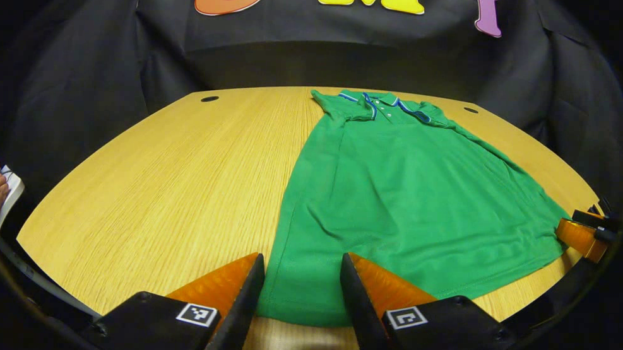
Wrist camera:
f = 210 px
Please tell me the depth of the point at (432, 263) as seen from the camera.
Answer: Somewhere near 12.7 centimetres.
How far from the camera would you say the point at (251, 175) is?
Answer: It's 21.5 centimetres away.
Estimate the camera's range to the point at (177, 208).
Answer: 16.6 centimetres or so.
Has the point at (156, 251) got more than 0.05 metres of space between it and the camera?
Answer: yes
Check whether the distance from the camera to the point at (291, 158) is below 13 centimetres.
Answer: no
